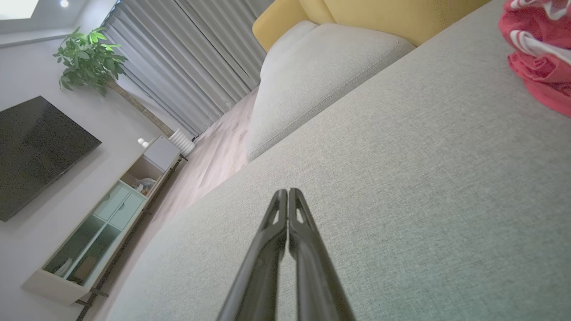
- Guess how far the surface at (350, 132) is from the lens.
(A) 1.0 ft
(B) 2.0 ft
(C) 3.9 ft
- (A) 1.0 ft
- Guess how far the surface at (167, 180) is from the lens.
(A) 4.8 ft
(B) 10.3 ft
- (B) 10.3 ft
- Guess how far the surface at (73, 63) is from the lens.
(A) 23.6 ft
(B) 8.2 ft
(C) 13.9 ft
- (B) 8.2 ft
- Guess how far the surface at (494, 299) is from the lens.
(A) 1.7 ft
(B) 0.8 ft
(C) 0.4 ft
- (C) 0.4 ft
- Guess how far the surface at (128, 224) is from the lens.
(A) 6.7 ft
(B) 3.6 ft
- (A) 6.7 ft
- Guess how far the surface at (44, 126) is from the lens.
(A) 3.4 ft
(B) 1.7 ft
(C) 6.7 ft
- (C) 6.7 ft
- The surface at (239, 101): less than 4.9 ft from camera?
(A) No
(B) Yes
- (A) No
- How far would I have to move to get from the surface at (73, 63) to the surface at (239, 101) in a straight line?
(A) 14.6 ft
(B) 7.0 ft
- (B) 7.0 ft
